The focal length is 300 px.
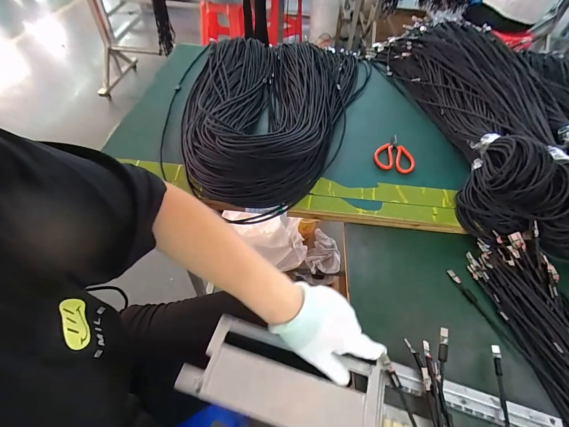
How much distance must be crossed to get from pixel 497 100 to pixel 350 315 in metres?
0.583

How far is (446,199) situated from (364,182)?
146 mm

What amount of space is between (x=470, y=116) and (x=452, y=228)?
25.5 cm

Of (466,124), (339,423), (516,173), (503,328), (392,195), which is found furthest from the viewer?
(466,124)

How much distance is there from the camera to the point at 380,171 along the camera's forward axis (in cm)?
58.7

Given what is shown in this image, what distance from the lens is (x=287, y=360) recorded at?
0.355m

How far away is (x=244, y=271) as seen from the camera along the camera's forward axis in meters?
0.331

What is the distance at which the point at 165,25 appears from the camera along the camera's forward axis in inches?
87.34

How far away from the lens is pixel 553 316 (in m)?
0.405

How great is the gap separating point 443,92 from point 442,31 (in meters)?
0.236

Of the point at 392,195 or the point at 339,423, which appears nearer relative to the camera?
the point at 339,423

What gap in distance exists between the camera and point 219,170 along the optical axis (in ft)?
1.549

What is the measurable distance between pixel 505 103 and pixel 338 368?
2.070 ft

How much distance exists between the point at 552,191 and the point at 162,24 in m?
2.600

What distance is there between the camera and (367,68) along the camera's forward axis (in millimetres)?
872

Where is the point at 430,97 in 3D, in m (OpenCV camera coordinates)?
(0.356, -0.281, 0.734)

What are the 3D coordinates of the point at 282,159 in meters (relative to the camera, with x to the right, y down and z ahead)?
(-0.003, -0.083, 0.464)

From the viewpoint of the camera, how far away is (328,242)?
0.890 meters

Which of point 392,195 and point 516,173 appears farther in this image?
point 392,195

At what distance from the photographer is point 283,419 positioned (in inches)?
12.45

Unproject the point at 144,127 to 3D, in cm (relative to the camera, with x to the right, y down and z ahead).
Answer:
(-31.1, -19.1, 66.9)

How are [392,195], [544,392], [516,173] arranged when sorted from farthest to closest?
[392,195], [516,173], [544,392]
